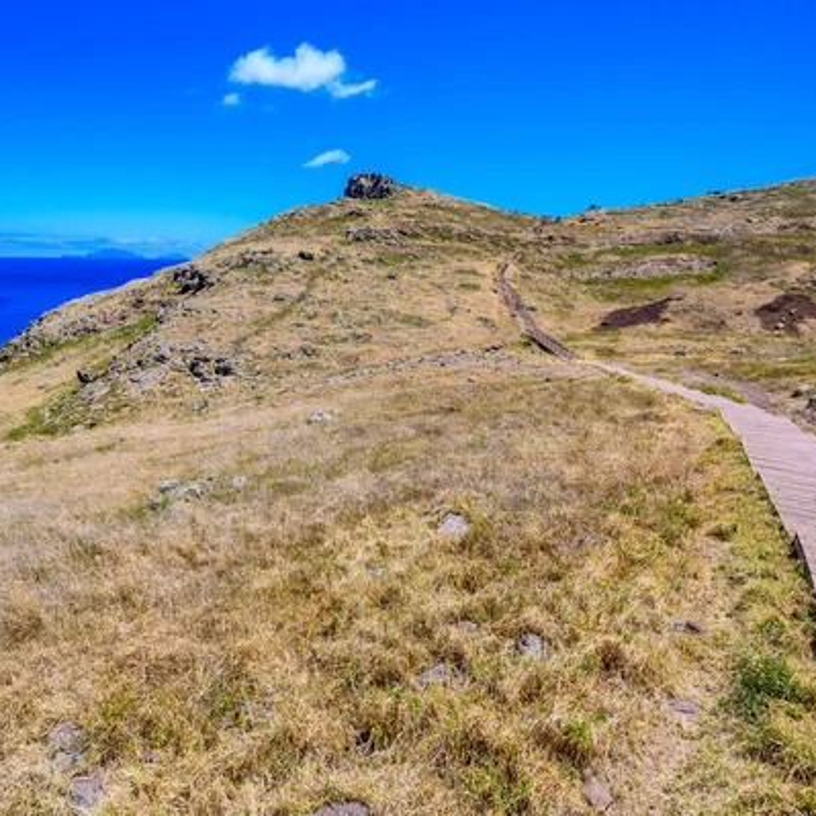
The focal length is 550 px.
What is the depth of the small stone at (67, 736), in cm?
525.0
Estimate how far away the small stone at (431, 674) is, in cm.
591.4
